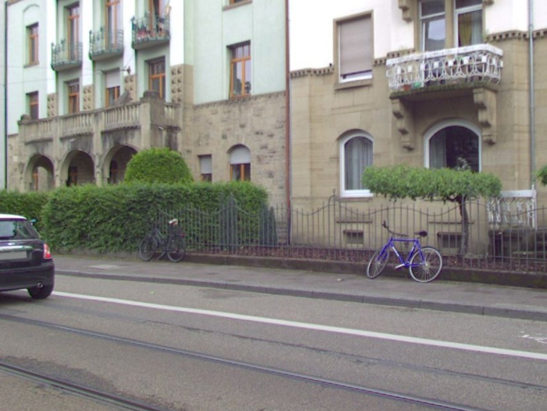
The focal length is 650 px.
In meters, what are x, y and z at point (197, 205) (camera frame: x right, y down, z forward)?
(-2.15, -0.01, 18.74)

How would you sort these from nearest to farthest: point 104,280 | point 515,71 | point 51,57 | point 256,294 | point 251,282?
point 256,294 < point 251,282 < point 104,280 < point 515,71 < point 51,57

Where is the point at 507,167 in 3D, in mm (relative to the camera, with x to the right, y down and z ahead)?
(6137, -950, 16851)

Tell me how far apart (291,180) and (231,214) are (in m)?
4.58

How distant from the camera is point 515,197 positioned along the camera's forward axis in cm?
1666

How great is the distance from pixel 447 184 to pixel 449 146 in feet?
29.9

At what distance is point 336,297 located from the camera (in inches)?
423

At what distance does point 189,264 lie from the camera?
16303mm

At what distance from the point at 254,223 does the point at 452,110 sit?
22.7ft

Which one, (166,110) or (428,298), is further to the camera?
(166,110)

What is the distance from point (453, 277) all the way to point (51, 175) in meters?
24.2

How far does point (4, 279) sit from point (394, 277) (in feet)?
22.3

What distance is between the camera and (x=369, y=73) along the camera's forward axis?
20.8 meters

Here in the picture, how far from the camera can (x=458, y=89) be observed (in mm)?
16896

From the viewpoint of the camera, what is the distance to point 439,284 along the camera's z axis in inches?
445

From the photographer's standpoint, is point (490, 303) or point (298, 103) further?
point (298, 103)

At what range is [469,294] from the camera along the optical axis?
10.3m

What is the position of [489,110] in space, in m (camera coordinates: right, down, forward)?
(5.64, -2.40, 16.76)

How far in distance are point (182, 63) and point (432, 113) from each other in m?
10.9

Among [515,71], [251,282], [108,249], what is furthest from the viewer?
[108,249]

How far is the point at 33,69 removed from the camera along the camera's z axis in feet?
110

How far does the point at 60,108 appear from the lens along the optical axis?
102 ft

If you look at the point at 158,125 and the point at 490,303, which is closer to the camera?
the point at 490,303
